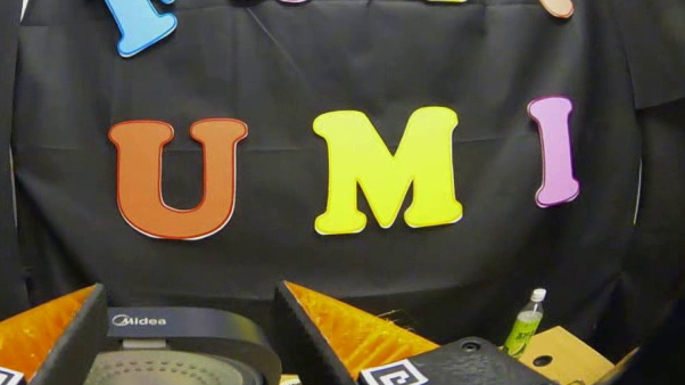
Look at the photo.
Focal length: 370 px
- Q: distance between the point at (478, 117) and the point at (229, 116) (inches)?
- 24.1 in.
- Need depth of the point at (478, 117) from the camera. [inches]
- 33.7 in.
- Depth to the point at (333, 15), please. [inches]
- 30.8 in.
